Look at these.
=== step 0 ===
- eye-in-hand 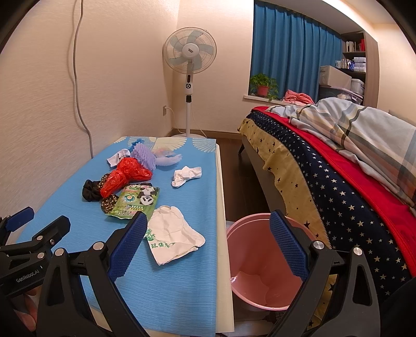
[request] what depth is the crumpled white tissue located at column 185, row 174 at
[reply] ~16.4 in.
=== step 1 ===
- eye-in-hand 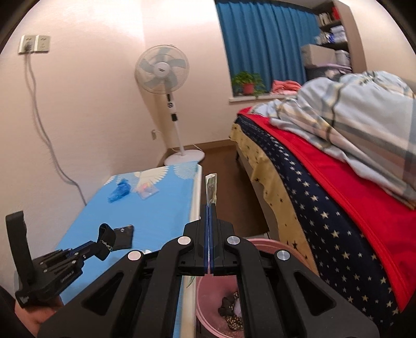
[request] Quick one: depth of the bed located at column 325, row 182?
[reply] ~9.3 in.
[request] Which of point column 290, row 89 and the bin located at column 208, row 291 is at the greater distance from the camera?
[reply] Point column 290, row 89.
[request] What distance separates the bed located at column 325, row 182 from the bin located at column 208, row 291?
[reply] ~13.9 in.
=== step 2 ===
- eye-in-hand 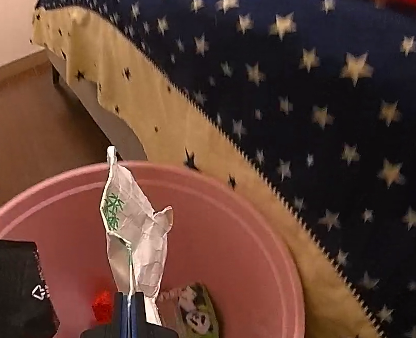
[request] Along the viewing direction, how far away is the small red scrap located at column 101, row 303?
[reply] ~12.2 in.
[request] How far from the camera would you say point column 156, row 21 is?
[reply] ~8.0 in.
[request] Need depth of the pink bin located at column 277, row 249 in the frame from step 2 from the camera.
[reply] ~7.8 in.
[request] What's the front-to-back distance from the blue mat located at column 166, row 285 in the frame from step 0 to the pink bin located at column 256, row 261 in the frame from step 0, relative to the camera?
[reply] ~10.0 in.
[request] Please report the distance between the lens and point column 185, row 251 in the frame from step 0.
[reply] ~8.9 in.
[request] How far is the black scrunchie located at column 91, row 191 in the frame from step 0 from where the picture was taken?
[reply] ~12.7 in.
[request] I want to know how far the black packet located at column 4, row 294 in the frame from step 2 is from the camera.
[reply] ~4.8 in.
